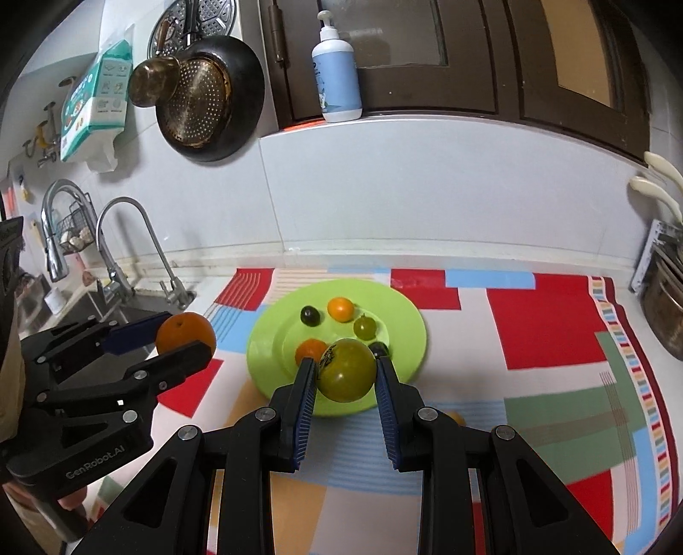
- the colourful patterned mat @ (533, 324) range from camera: 29.4 centimetres
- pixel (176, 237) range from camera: 49.3 centimetres
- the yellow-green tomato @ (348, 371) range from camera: 10.6 centimetres
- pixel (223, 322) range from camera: 37.9 centimetres
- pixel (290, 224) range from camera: 42.3 centimetres
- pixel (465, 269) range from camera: 38.2 centimetres
